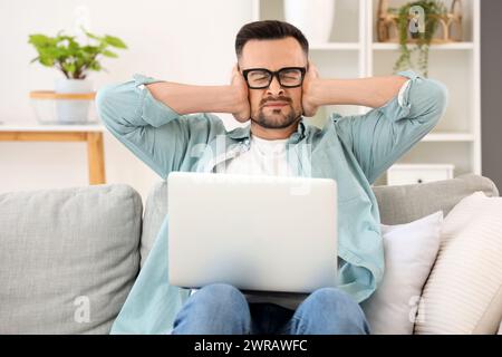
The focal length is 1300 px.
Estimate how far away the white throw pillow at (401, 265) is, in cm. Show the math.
Edge pixels: (415, 220), (386, 334)
True size: about 24.8 cm
Apparent size = sqrt((415 - 386)^2 + (334 - 220)^2) = 118 px
Depth = focal length * true size / apparent size = 1300 * 24.8 / 118 = 273.2 cm
